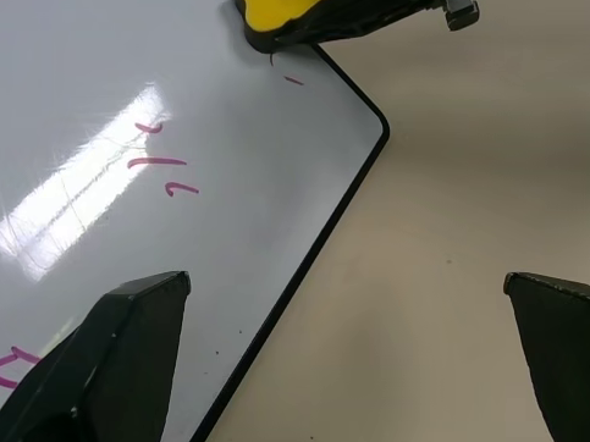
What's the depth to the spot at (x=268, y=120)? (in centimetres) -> Close to 23.1 cm.
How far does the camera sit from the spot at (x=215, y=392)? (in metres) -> Around 0.174 m.
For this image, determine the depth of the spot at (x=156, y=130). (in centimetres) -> The spot at (x=156, y=130) sits about 19.7 cm away.
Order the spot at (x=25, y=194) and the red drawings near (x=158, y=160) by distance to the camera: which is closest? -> The spot at (x=25, y=194) is closest.
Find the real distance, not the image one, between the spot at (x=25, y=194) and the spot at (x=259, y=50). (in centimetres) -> I'd say 13.0 cm.
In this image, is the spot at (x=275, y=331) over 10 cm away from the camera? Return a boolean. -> true
